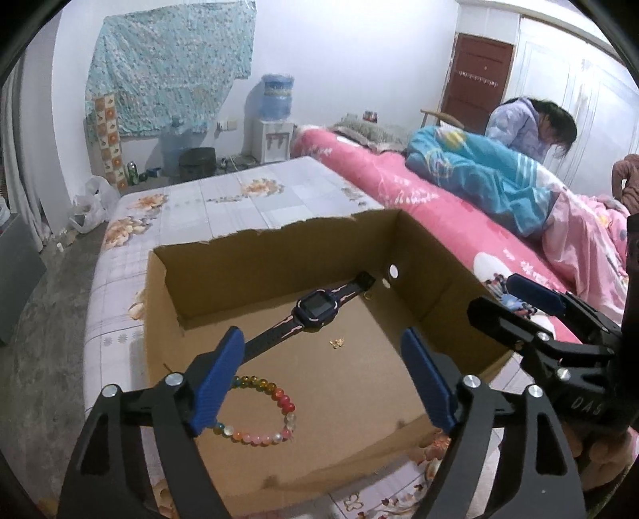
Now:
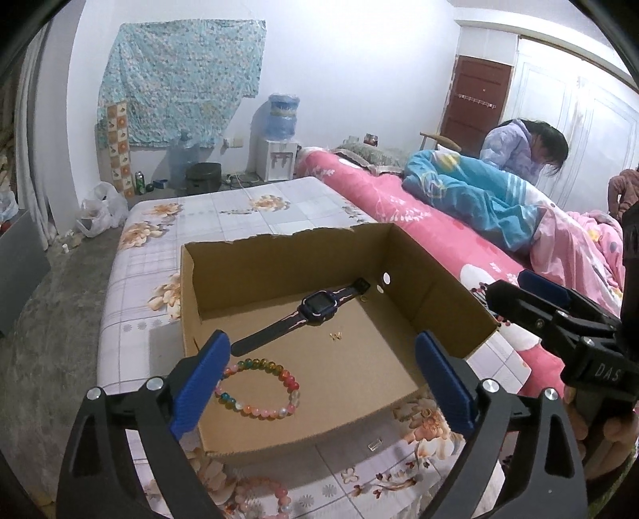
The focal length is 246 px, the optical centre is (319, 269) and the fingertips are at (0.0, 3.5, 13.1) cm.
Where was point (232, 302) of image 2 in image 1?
[217, 307]
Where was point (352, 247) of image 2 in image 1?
[353, 237]
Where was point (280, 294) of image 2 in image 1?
[273, 294]
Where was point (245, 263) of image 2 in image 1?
[227, 263]
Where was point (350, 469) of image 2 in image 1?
[353, 496]
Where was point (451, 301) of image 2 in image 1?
[465, 296]
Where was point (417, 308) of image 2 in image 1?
[429, 306]
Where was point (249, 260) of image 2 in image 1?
[232, 259]
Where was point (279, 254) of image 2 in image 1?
[268, 250]
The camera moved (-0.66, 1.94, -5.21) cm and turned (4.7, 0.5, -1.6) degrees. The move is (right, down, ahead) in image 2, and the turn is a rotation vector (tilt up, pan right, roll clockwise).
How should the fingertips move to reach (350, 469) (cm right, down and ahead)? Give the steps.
Same point in image 1: (353, 496)
Lens distortion: too large to triangulate
Depth by eye: about 18.7 cm
Right of the camera: about 3.1 cm
Down from the camera: about 20.4 cm
Offset = (right, down, depth) - fingertips = (3.1, 20.4, 18.7) - (0.0, 3.5, 13.1) = (3.1, 16.9, 5.6) cm
Would closing now pinch that exact spot? no
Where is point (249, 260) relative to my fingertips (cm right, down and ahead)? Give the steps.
Same point in image 1: (232, 259)
Lens distortion: too large to triangulate
Depth by eye: about 29.1 cm
Right of the camera: about -8.6 cm
Down from the camera: about -1.1 cm
Offset = (right, down, depth) - fingertips = (-8.6, -1.1, 29.1) - (0.0, 3.5, 13.1) = (-8.6, -4.6, 16.0) cm
Would closing now pinch that exact spot? no
